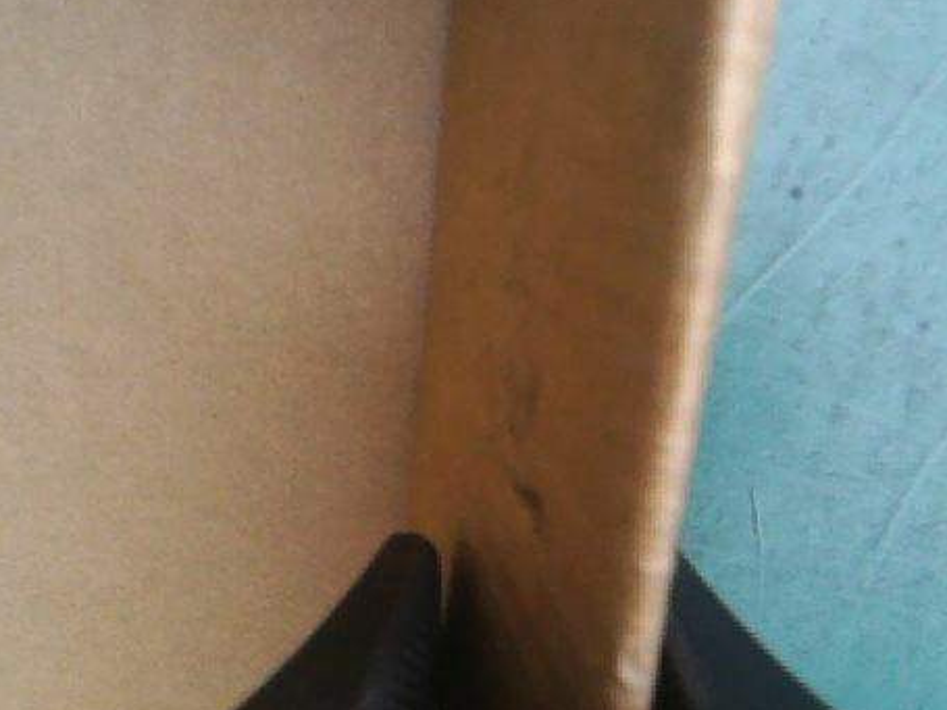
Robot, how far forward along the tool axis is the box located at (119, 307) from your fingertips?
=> 5.9 cm
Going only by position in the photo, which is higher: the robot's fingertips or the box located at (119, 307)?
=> the box located at (119, 307)
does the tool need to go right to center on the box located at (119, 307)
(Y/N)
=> N
